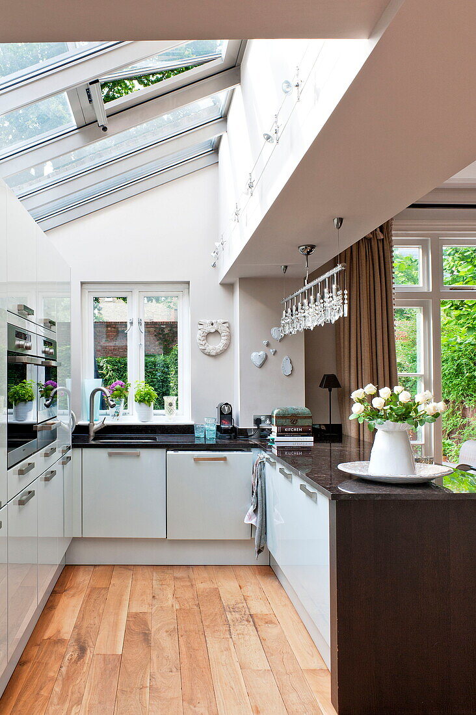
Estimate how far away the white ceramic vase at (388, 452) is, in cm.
238.3
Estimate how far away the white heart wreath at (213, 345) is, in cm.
473.8
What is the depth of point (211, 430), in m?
4.398
